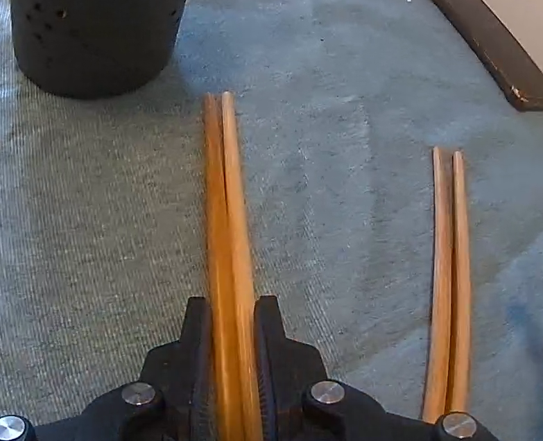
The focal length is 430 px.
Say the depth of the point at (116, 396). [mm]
About 75 mm.
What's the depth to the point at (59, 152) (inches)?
About 5.5 in.
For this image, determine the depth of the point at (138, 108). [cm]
About 16.3 cm.
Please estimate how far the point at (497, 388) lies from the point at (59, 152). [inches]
About 7.8 in.
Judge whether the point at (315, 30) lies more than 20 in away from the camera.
No.
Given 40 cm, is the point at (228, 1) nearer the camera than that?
Yes.
